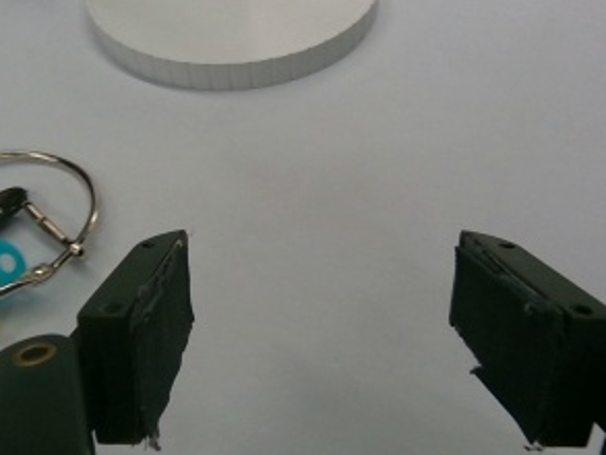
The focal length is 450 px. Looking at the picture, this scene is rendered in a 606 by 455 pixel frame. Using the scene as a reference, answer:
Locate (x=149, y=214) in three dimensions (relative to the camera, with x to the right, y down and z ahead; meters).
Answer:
(-0.064, -0.006, 0.185)

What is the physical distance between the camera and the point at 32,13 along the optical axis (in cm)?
26.0

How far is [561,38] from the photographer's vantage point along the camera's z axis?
252 millimetres

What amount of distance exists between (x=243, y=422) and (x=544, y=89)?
211 millimetres

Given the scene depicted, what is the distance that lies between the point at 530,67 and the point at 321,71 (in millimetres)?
108

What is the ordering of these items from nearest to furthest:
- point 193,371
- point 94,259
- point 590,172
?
point 193,371 < point 94,259 < point 590,172

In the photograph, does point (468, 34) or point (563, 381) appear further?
point (468, 34)

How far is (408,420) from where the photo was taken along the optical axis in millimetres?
144

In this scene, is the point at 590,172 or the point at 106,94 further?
the point at 106,94

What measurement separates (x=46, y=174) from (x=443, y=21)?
22.4 centimetres

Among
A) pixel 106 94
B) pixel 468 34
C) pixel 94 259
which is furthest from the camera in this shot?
pixel 468 34

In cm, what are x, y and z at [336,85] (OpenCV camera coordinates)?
(1.6, -7.1, 22.9)

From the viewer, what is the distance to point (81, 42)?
0.806 ft

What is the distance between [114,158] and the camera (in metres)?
0.201

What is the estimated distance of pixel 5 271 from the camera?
0.153 m

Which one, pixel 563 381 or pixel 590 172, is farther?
pixel 590 172

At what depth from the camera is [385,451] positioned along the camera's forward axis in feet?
0.456

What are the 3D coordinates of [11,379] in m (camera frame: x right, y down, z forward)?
(-0.039, 0.020, 0.058)

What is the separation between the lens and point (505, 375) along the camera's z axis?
0.262 feet

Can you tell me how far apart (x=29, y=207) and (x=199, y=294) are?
8.0 centimetres

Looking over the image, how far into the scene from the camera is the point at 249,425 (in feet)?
0.466

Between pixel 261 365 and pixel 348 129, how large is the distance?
116 mm

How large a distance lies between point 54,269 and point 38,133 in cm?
9.0
